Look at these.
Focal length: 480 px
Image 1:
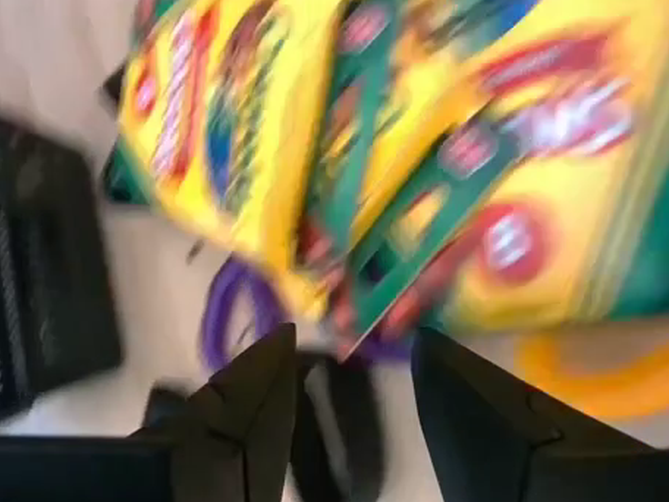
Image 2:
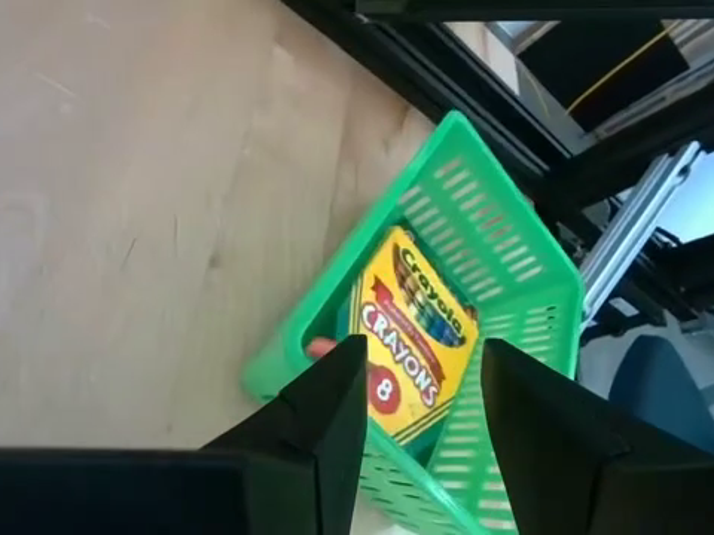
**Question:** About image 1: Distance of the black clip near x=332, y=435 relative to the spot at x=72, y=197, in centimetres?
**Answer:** 19.1 centimetres

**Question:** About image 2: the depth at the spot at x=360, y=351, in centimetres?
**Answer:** 9.6 centimetres

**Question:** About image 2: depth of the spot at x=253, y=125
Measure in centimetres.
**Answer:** 24.0 centimetres

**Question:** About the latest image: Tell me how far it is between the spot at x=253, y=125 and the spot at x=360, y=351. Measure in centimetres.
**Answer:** 17.5 centimetres

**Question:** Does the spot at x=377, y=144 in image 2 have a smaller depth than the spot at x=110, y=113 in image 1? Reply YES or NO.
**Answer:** NO

